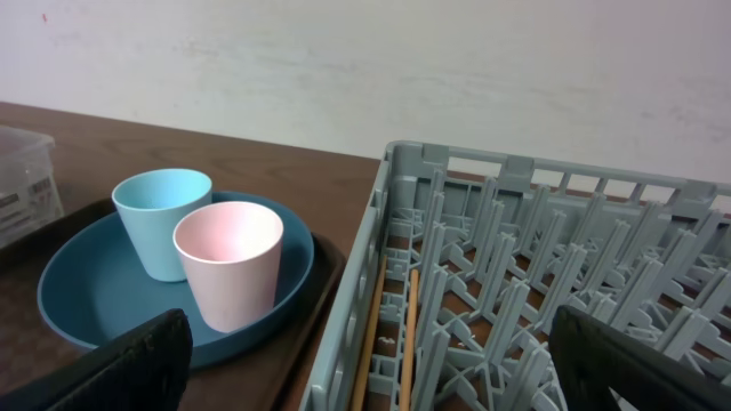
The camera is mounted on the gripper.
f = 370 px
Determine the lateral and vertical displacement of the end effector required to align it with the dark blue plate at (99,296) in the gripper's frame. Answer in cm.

21.7 centimetres to the left / 12.4 centimetres down

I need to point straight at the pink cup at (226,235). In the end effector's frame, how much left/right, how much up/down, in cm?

11.1 centimetres to the left / 7.7 centimetres down

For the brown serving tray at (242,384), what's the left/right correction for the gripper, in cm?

8.4 centimetres to the left

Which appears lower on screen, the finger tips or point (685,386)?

Point (685,386)

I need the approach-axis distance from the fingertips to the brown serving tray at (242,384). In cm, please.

Around 10.9 centimetres

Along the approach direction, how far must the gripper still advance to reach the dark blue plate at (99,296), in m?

Around 0.170 metres

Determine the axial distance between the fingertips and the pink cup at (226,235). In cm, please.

Around 18.9 centimetres

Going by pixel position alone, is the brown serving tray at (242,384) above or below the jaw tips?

Below

